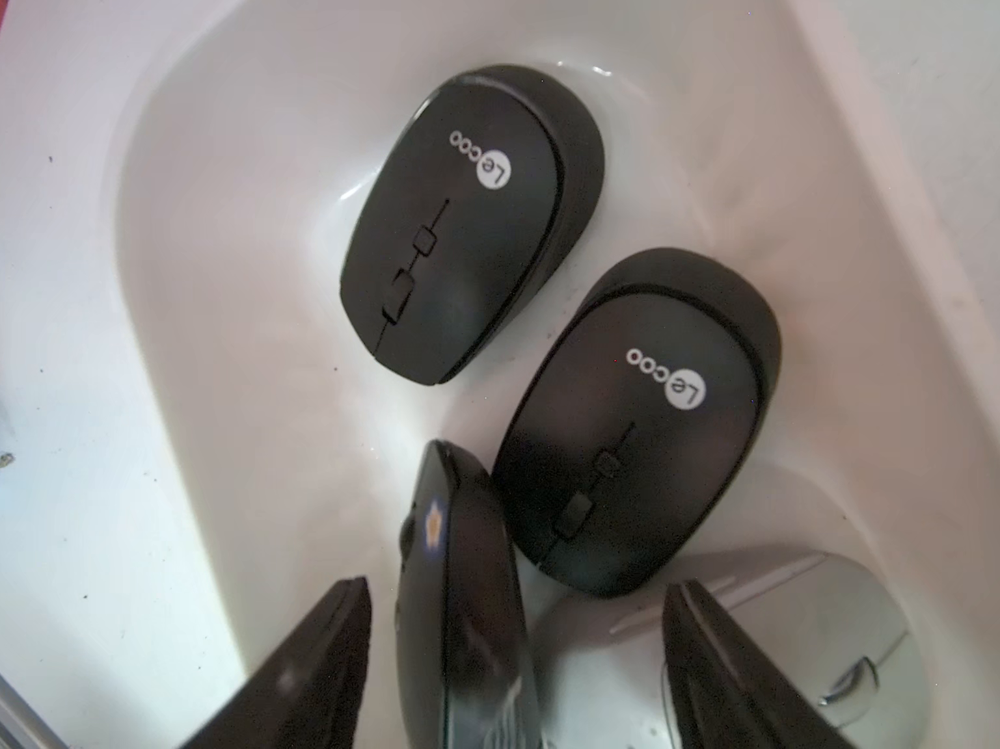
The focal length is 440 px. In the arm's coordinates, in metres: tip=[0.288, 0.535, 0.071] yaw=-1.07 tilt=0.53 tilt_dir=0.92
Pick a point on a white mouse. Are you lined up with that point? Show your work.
White mouse: at (809, 604)
Where the gripper would land: (550, 555)
Error right in the image ≈ 0.064 m
Error up in the image ≈ -0.004 m
Image right, in the arm's axes = (cos(yaw), sin(yaw)) = (cos(-1.07), sin(-1.07)) = (0.480, -0.877)
Image up, in the arm's axes = (-sin(yaw), cos(yaw)) = (0.877, 0.480)
Move = error right × image right + error up × image up = 0.064 × (0.480, -0.877) + (-0.004) × (0.877, 0.480) = (0.027, -0.058) m
Target = tip + move = (0.288, 0.535) + (0.027, -0.058) = (0.315, 0.477) m
Length of the move = √(0.027² + (-0.058)²) = 0.064 m
Lined up (within 0.02 m)? 0.064 ≥ 0.02, so no
